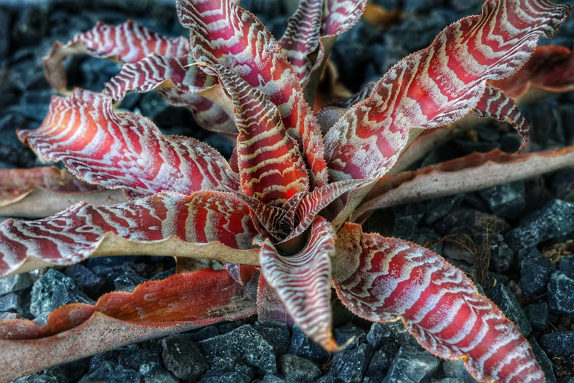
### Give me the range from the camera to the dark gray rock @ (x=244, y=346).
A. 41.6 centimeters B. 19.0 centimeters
A

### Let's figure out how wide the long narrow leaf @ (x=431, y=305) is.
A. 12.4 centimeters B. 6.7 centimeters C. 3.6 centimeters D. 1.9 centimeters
C

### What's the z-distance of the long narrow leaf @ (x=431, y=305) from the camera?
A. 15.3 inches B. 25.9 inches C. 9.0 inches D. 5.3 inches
A

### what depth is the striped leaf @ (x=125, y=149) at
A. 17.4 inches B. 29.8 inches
A

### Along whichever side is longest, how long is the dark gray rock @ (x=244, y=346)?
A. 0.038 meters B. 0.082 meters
A

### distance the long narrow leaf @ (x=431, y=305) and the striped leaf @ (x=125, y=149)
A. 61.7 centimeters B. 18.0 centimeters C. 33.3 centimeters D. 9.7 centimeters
B

